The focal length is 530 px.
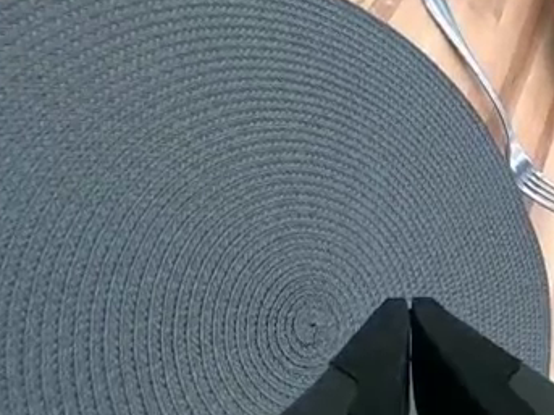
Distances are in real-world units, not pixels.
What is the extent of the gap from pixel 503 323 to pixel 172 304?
197mm

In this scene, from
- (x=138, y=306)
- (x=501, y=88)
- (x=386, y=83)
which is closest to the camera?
(x=138, y=306)

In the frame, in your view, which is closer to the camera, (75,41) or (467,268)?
(75,41)

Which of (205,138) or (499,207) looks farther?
(499,207)

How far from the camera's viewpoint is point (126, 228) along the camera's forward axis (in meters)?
0.216

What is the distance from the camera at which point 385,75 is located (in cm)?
28.8

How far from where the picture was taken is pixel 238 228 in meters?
0.236

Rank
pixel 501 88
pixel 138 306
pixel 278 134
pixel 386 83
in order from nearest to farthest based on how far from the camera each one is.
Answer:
pixel 138 306
pixel 278 134
pixel 386 83
pixel 501 88

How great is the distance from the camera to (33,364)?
19.4 centimetres

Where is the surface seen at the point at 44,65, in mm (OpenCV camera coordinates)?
(-85, -53, 213)

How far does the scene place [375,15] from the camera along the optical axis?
29.8cm

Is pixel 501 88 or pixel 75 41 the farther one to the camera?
pixel 501 88

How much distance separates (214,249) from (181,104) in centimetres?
6.4

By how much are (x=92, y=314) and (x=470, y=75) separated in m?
0.259

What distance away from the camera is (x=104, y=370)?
0.203m

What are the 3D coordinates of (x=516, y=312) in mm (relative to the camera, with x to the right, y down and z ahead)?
(148, 65, 303)

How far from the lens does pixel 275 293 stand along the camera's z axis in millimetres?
238

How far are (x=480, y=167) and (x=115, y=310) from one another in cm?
22.3

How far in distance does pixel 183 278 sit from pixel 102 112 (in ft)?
0.238

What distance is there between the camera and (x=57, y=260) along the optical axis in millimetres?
204

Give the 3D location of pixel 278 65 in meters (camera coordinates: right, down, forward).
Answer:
(0.002, -0.069, 0.260)

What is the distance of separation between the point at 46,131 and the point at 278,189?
96mm

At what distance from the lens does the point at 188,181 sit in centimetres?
23.0
